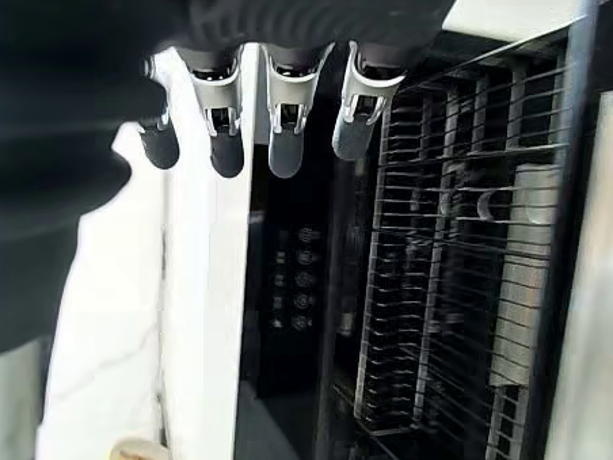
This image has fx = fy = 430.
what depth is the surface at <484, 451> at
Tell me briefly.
Close to 54.3 cm.

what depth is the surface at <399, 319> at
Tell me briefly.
Close to 53.6 cm.

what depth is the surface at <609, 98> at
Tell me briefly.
Close to 23.8 cm.

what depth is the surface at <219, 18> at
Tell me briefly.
Close to 6.8 cm.

